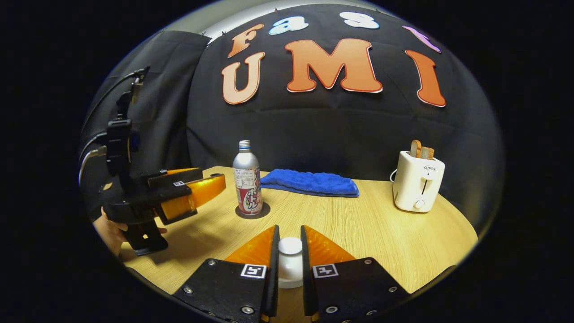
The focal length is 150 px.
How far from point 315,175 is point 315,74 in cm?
47.0

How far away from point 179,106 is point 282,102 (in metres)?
0.777

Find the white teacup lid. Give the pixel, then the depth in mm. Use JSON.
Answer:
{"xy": [290, 247], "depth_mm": 111}

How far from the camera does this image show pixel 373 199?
15.14 inches

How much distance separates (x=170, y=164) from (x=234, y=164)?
771 mm

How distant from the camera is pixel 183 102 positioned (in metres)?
0.734

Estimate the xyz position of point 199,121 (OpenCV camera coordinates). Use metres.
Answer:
(-0.601, -0.338, 0.802)

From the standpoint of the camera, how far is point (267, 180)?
518 mm

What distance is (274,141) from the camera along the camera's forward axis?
0.633 metres

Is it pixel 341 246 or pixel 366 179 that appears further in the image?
pixel 366 179

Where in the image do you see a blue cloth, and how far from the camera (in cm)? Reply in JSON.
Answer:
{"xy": [309, 183], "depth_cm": 48.3}

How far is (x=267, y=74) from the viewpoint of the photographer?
21.12 inches

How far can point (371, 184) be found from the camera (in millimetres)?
501

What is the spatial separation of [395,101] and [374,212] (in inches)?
17.21

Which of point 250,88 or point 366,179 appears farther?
point 250,88

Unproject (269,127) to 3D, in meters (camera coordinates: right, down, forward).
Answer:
(-0.082, -0.190, 0.618)

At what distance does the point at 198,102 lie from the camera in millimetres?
767

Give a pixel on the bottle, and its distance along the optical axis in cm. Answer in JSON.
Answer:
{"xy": [247, 180], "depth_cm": 29.6}

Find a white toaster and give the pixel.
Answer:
(418,181)

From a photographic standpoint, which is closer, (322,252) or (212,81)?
(322,252)

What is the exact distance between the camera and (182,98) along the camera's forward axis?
71.5 cm

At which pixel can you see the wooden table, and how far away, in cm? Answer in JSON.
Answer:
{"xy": [381, 233], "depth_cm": 22.9}
